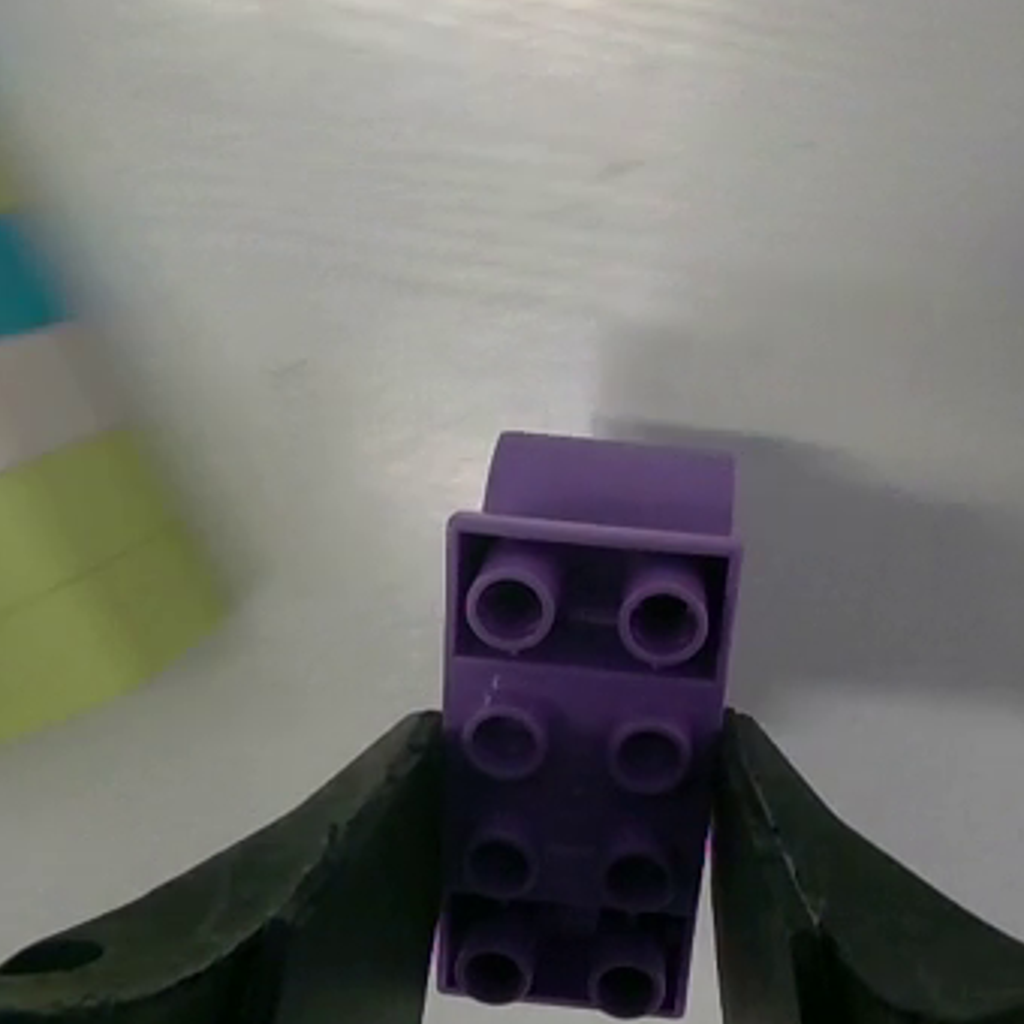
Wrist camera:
Judging by the image, how wide do you think the purple lego at [591, 570] is?
Options: 0.02 m | 0.03 m
-> 0.03 m
Depth reading at the purple lego at [591, 570]?
Options: 0.06 m | 0.13 m
-> 0.13 m
How long would the purple lego at [591, 570] be if I held it up to a ruler?
Options: 0.07 m | 0.05 m
-> 0.07 m
